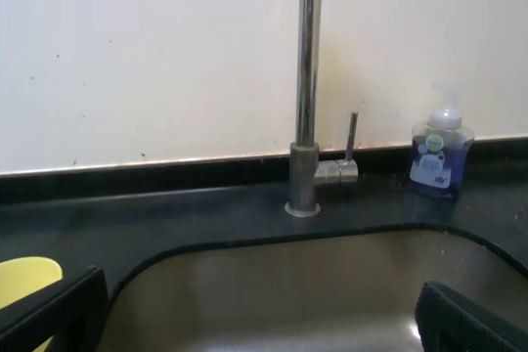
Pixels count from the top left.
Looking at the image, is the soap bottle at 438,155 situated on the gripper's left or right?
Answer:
right
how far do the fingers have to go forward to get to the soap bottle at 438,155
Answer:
0.279 m
